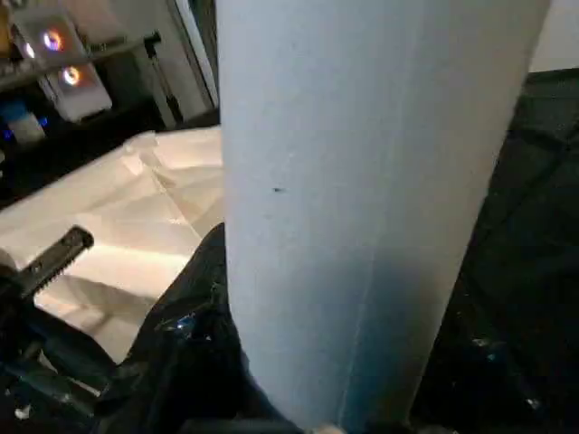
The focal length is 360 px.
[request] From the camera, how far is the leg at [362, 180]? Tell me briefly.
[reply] Looks like 4.6cm.
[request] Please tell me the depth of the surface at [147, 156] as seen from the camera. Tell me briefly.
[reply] Around 49.6cm.
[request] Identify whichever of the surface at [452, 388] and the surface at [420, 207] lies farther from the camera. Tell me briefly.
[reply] The surface at [452, 388].
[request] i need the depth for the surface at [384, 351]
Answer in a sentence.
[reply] The surface at [384, 351] sits about 6.0cm away.
